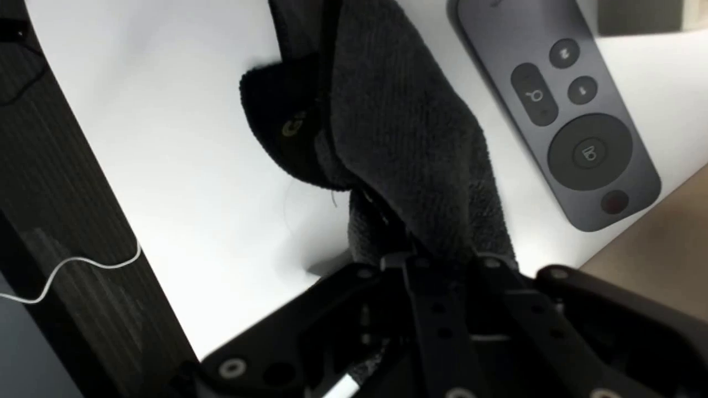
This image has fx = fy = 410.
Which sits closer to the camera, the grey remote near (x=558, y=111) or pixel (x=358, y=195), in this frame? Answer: Pixel (x=358, y=195).
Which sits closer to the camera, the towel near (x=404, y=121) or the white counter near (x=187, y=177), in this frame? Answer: The towel.
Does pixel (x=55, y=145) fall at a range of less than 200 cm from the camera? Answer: Yes.
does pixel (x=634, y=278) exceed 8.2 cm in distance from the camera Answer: Yes.
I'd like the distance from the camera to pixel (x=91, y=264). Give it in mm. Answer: 1217 mm.
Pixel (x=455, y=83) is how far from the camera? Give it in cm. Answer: 20.0 cm.
